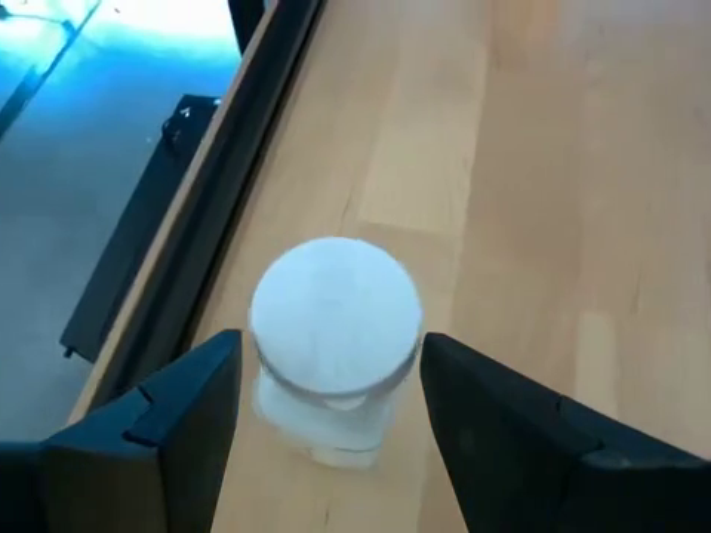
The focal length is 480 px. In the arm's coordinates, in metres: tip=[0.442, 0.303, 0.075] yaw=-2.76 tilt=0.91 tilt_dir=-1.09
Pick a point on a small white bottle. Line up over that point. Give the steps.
Small white bottle: pixel (336, 302)
Spot straight below the gripper: (334, 355)
Offset right in the image ≈ 0.002 m
Offset up in the image ≈ 0.007 m
Image right, in the arm's axes = (cos(yaw), sin(yaw)) = (cos(-2.76), sin(-2.76)) = (-0.928, -0.372)
Image up, in the arm's axes = (-sin(yaw), cos(yaw)) = (0.372, -0.928)
Move = offset right × image right + offset up × image up = 0.002 × (-0.928, -0.372) + 0.007 × (0.372, -0.928) = (0.001, -0.007) m
New position = tip + move = (0.442, 0.303) + (0.001, -0.007) = (0.443, 0.296) m
Distance to move = √(0.001² + (-0.007)²) = 0.007 m
Lined up before moving (within 0.02 m)? 0.007 < 0.02, so yes
